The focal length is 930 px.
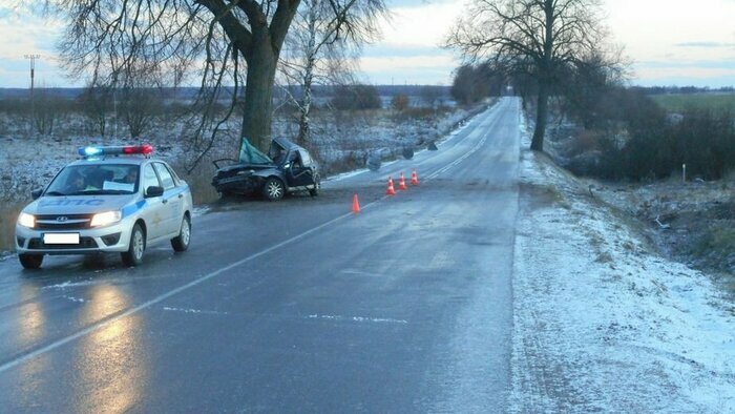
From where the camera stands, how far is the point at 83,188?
1366 cm

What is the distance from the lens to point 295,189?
2662cm

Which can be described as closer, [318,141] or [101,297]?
[101,297]

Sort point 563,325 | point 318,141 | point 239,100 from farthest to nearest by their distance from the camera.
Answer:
point 318,141 > point 239,100 > point 563,325

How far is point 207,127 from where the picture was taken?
3178 centimetres

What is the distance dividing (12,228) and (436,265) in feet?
29.3

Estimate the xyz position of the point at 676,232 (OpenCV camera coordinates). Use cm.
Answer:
(823, 68, 2461)

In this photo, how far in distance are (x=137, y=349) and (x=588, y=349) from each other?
4.01m

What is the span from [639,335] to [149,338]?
464cm

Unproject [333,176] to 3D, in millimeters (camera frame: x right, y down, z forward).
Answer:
(-1432, -1300, 38812)

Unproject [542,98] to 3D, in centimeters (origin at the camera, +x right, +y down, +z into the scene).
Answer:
(1053, -655, 5572)

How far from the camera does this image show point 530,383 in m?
7.15

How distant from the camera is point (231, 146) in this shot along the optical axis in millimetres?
39594

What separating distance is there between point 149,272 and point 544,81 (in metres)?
42.1

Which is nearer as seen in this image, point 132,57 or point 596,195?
point 132,57

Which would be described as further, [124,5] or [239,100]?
[239,100]

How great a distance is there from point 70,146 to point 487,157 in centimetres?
2648

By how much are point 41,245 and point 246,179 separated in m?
13.0

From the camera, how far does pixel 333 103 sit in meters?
51.5

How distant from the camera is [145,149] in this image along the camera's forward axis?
14.5m

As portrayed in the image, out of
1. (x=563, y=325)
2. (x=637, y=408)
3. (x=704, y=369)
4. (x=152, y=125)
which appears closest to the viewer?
(x=637, y=408)

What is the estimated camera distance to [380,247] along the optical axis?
51.5ft

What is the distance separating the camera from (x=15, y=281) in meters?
12.2
